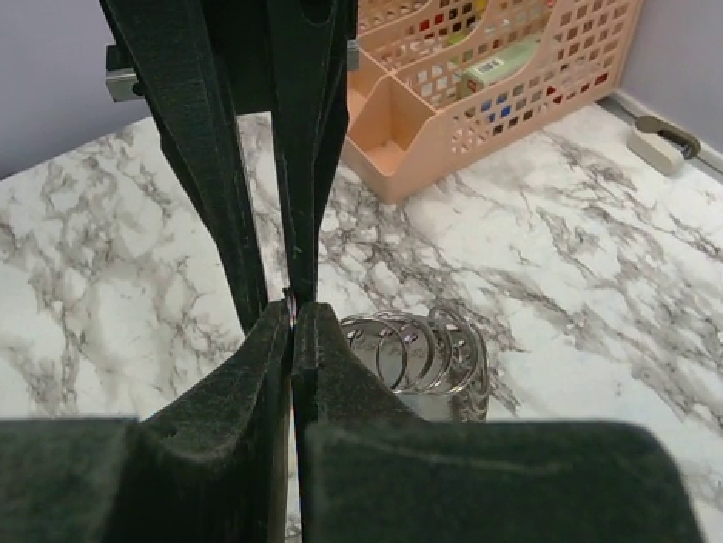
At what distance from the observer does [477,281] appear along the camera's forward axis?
22.01 inches

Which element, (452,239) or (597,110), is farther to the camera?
(597,110)

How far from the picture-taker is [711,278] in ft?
1.789

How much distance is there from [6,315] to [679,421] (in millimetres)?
594

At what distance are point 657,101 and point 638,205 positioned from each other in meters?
0.152

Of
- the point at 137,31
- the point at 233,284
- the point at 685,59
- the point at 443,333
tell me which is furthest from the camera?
the point at 685,59

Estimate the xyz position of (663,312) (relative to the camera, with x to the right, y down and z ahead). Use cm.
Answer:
(25.5, 3.4, 52.8)

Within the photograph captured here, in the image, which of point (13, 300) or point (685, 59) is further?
point (685, 59)

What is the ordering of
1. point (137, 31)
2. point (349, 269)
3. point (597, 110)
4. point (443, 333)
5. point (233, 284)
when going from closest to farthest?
1. point (137, 31)
2. point (233, 284)
3. point (443, 333)
4. point (349, 269)
5. point (597, 110)

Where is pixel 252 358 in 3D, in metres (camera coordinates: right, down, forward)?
(-0.019, 0.015, 0.103)

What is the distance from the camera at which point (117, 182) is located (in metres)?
0.673

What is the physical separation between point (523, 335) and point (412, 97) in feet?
0.831

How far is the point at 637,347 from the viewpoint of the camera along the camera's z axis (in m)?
0.509

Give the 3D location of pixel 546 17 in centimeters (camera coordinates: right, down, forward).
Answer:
(20.9, -28.7, 68.0)

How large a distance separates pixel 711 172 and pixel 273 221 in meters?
0.445

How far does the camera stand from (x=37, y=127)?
717 millimetres

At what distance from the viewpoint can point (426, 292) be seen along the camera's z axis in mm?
555

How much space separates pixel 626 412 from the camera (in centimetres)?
47.7

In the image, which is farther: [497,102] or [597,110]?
[597,110]

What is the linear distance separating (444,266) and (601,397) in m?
0.173

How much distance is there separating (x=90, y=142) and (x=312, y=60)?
679mm

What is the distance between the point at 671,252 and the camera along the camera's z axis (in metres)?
0.565

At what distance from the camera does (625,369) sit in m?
0.498
